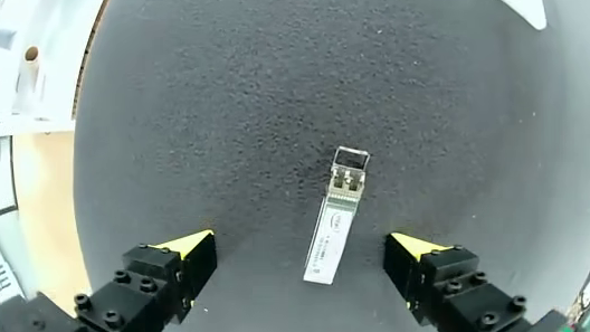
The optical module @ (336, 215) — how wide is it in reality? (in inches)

0.6 inches

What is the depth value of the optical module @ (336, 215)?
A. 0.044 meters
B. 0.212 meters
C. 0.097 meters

C. 0.097 meters

